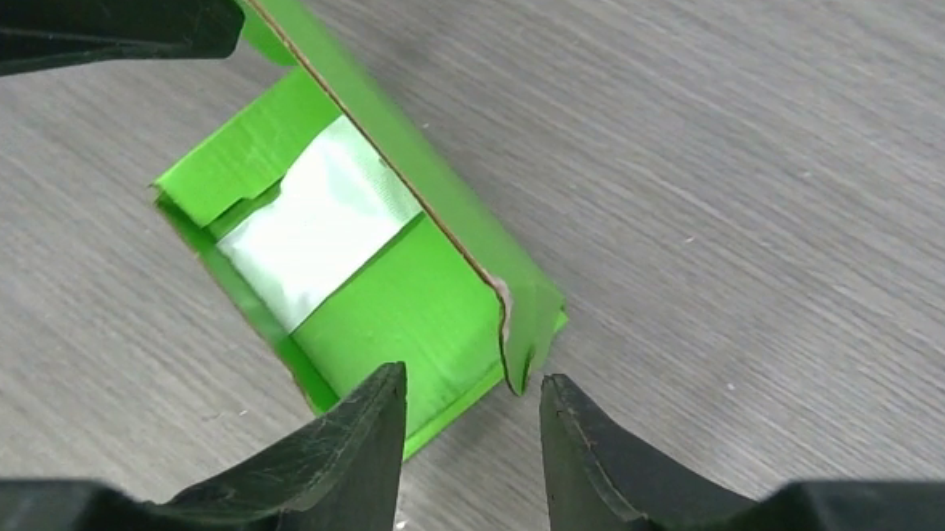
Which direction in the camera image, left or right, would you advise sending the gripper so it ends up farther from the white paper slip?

right

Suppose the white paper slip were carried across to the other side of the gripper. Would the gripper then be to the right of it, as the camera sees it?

no

